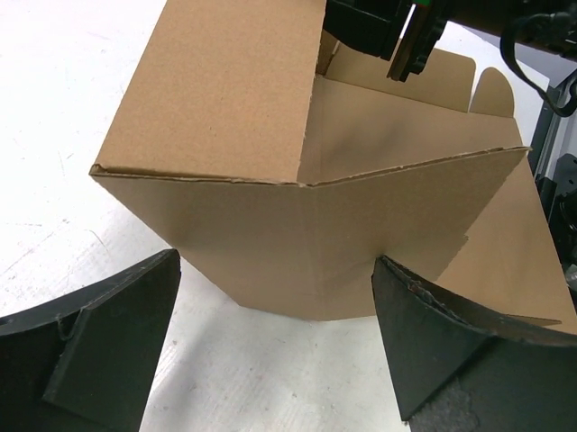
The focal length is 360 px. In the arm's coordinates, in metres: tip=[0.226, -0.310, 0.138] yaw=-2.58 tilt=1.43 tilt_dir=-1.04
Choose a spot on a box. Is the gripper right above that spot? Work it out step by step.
Box: at (283, 175)
Going straight down, the gripper lands at: (274, 260)
Error right in the image ≈ -0.007 m, ignoring height (the point only appears right of the landing spot because of the viewpoint)
Error up in the image ≈ 0.003 m
Image right, in the arm's axes = (cos(yaw), sin(yaw)) = (cos(-2.58), sin(-2.58)) = (-0.846, -0.533)
Image up, in the arm's axes = (-sin(yaw), cos(yaw)) = (0.533, -0.846)
Move = error right * image right + error up * image up = -0.007 * (-0.846, -0.533) + 0.003 * (0.533, -0.846) = (0.008, 0.001) m
New position = tip + move = (0.226, -0.310) + (0.008, 0.001) = (0.234, -0.309) m
Distance to move = sqrt(0.008^2 + 0.001^2) = 0.008 m
Lined up (within 0.02 m)? 0.008 < 0.02, so yes
